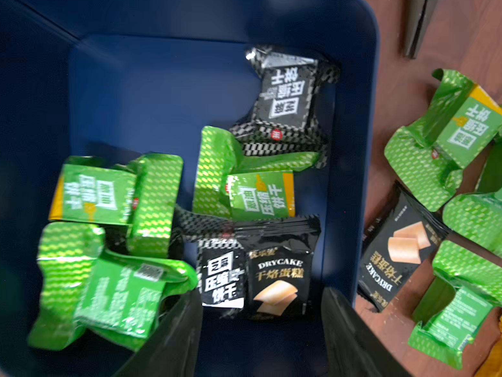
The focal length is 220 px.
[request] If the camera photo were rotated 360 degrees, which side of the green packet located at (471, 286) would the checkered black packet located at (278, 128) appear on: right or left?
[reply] left
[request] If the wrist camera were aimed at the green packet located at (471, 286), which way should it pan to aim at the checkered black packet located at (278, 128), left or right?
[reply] left
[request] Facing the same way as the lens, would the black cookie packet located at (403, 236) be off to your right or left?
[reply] right
